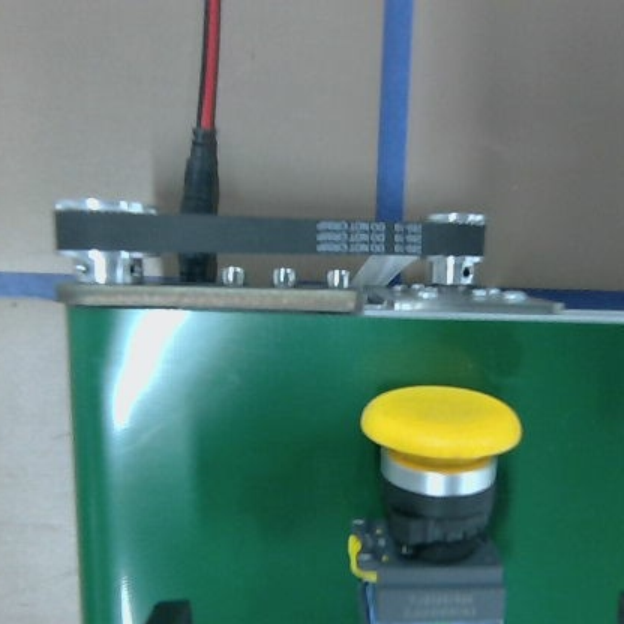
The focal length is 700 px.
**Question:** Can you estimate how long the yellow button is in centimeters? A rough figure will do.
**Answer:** Best guess, 4 centimeters.

